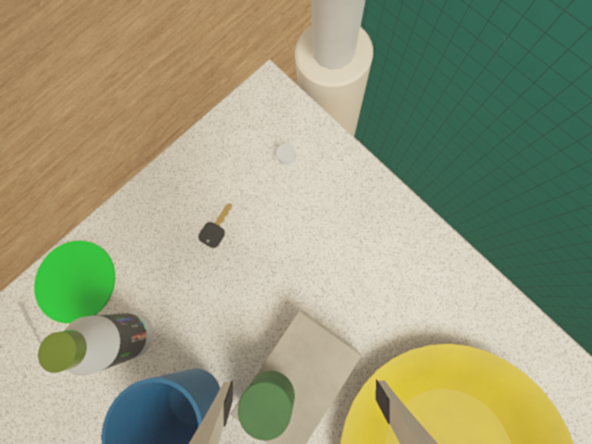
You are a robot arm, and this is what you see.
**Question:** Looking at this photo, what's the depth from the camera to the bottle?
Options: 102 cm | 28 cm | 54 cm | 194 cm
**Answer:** 28 cm

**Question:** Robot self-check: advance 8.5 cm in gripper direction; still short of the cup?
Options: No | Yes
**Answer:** Yes

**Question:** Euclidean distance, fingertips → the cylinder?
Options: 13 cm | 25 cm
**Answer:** 13 cm

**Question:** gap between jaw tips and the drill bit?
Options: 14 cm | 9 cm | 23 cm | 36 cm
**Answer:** 36 cm

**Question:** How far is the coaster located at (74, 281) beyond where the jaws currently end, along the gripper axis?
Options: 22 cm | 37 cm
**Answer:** 22 cm

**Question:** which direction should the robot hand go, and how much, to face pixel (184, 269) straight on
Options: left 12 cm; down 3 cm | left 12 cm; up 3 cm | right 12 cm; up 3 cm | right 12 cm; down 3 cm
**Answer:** left 12 cm; up 3 cm

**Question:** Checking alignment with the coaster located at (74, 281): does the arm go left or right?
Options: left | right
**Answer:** left

